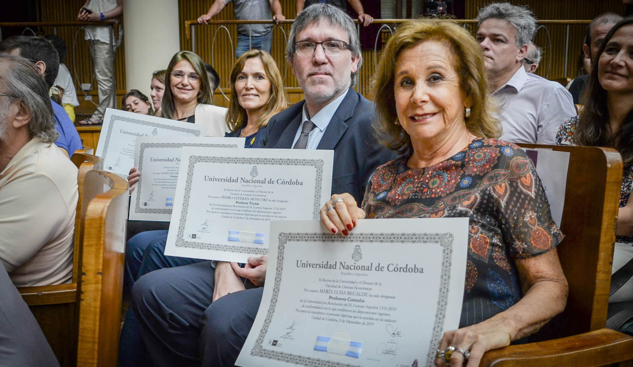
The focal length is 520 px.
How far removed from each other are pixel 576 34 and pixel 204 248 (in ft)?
31.8

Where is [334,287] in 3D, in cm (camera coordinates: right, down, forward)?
(4, 21, 108)

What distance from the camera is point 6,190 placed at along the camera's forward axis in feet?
4.70

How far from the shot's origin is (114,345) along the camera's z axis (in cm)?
121

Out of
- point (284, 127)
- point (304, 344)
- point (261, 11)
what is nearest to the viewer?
point (304, 344)

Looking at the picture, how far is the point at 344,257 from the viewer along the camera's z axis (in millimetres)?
1084

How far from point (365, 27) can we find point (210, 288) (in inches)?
271

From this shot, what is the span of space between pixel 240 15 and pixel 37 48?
11.6 feet

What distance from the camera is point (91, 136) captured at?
633 centimetres

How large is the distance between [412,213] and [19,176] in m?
1.08

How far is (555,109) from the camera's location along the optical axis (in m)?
2.61

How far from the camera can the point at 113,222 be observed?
43.6 inches

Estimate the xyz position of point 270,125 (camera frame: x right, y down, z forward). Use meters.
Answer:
(-0.19, -0.23, 2.11)

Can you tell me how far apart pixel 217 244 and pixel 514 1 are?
9.02 meters

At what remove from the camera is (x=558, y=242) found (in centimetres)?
115

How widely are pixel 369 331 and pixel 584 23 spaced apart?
7814 mm

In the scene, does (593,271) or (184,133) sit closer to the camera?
(593,271)

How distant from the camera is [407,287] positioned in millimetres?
1009

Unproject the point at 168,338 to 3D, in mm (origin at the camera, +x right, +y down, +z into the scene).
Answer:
(-472, 495, 1674)

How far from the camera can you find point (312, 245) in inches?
44.6

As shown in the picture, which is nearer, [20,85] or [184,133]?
[20,85]

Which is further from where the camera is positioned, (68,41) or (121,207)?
(68,41)

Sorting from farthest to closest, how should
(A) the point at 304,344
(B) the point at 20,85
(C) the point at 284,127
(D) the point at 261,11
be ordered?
(D) the point at 261,11, (C) the point at 284,127, (B) the point at 20,85, (A) the point at 304,344
